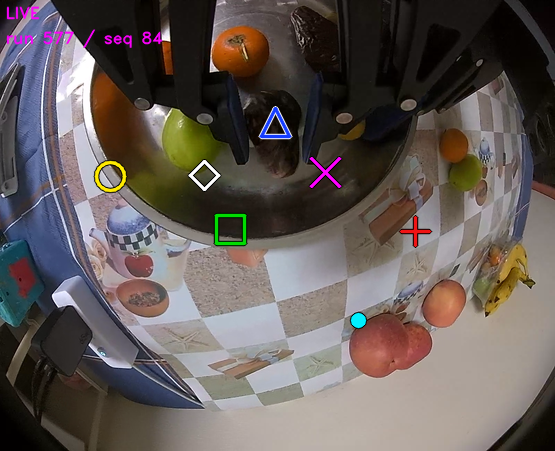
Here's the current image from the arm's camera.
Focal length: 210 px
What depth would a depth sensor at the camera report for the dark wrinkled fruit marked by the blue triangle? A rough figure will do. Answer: Approximately 110 mm.
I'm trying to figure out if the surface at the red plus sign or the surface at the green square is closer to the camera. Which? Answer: The surface at the green square.
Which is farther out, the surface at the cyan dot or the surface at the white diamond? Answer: The surface at the cyan dot.
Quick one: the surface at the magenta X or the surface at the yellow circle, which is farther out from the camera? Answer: The surface at the magenta X.
